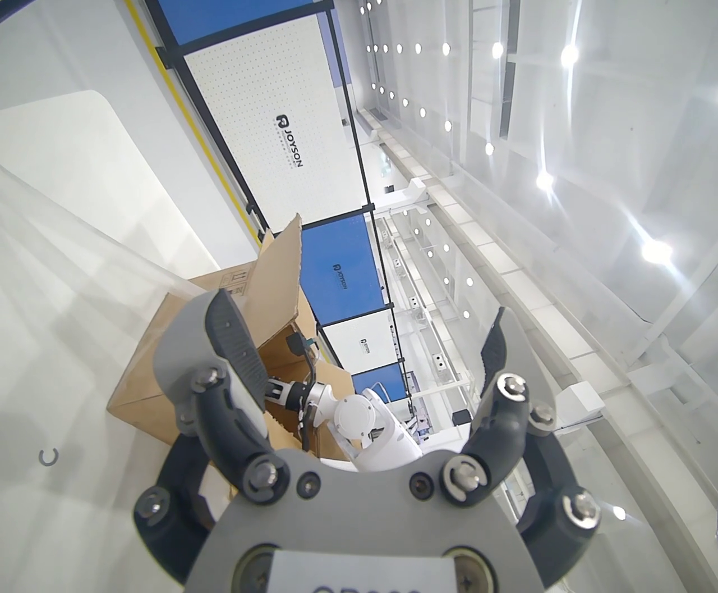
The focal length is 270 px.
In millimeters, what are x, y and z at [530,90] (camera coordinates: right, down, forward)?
(2844, -3576, 4404)

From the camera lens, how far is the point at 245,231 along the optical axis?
93.86 inches

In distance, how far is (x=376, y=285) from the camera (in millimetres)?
3474

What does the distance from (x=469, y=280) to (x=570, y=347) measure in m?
2.829

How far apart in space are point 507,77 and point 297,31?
4824mm

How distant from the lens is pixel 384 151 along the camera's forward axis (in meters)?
8.319

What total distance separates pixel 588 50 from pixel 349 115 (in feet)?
12.934

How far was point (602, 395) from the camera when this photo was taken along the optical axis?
457.9 centimetres

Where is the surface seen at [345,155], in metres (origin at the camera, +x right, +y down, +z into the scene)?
(-0.183, -1.244, 2.337)

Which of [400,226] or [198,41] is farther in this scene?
[400,226]

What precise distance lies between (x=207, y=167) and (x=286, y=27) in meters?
1.101

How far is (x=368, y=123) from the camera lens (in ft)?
28.097

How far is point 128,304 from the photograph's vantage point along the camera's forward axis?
0.371 metres

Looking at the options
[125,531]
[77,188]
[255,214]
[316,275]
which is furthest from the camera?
[316,275]

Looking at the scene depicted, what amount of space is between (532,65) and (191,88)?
205.51 inches

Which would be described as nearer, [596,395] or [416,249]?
[596,395]

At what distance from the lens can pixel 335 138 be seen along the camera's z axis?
2234 mm

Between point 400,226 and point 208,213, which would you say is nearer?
point 208,213

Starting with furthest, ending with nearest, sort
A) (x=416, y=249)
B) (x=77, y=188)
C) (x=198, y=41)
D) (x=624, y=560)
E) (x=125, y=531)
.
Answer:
(x=416, y=249)
(x=624, y=560)
(x=198, y=41)
(x=77, y=188)
(x=125, y=531)

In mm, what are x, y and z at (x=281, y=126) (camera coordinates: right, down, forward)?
(-679, -1358, 2096)

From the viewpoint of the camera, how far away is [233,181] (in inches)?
90.49

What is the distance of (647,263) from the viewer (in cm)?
370.5

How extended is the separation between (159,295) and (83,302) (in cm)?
12.4
